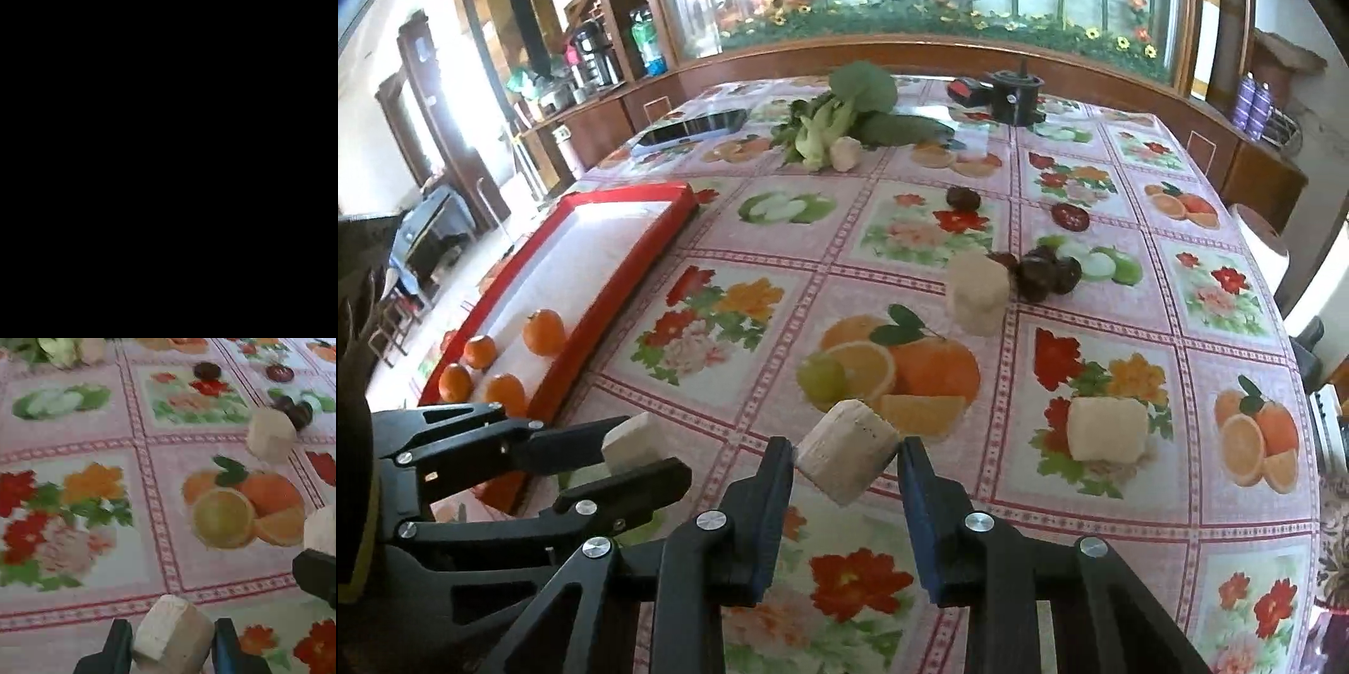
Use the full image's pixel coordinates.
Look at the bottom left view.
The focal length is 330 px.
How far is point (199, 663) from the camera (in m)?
0.11
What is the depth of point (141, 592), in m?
0.18
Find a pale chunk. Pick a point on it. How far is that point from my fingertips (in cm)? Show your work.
Where the fingertips would meet: pixel (170, 629), depth: about 13.1 cm
Pale chunk: pixel (173, 643), depth: about 10.2 cm
Ahead = object depth - fingertip depth = 10.2 - 13.1 = -2.9 cm
Right of the fingertips: about 0.1 cm
Down from the fingertips: about -0.3 cm
Total distance = sqrt(ahead^2 + right^2 + down^2) = sqrt((-2.9)^2 + 0.1^2 + (-0.3)^2) = 2.9 cm
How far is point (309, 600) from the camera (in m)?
0.19
